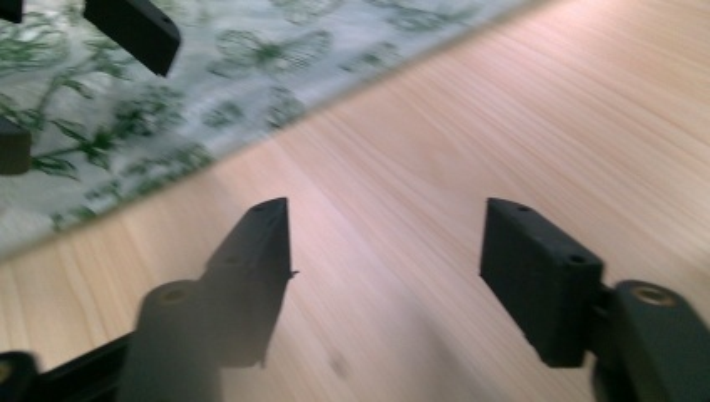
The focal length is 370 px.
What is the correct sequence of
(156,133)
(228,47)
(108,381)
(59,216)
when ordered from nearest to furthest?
(108,381)
(59,216)
(156,133)
(228,47)

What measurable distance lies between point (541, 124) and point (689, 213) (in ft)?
0.255

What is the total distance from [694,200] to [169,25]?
0.256m

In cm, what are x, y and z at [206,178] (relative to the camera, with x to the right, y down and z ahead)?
(-7.3, -1.1, 18.0)

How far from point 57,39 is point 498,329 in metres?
0.324

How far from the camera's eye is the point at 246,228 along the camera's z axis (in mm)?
82

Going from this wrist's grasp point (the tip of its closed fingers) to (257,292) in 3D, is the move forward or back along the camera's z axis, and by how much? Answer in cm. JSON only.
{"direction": "back", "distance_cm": 4.3}

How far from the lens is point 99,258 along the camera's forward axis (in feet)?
0.511

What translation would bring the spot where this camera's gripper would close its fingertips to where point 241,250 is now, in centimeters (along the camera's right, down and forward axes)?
(-3.1, 0.4, -3.9)

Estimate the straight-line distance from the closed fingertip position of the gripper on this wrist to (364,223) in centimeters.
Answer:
5.3

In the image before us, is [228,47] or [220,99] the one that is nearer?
[220,99]

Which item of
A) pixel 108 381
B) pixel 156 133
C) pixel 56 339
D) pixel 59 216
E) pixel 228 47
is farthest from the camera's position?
pixel 228 47

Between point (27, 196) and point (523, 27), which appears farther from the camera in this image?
point (523, 27)

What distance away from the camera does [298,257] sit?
156mm

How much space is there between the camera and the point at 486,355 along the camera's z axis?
133 millimetres

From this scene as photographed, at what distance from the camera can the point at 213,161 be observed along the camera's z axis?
18.6cm

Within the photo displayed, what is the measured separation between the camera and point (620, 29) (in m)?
0.256

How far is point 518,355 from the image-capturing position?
0.133 meters

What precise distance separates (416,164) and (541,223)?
104 mm

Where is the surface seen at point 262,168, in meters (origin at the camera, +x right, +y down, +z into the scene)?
(-0.047, -0.016, 0.184)

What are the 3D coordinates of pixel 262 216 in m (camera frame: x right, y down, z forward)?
(-0.022, 0.004, 0.088)

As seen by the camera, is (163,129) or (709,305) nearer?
(709,305)

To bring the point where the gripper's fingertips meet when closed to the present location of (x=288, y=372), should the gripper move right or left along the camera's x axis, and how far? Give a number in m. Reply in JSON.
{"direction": "left", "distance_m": 0.032}

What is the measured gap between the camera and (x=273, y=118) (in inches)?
8.04

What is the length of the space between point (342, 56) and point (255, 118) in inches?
2.95

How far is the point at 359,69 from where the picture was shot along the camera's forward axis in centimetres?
22.9

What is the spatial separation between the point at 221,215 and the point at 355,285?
71 millimetres
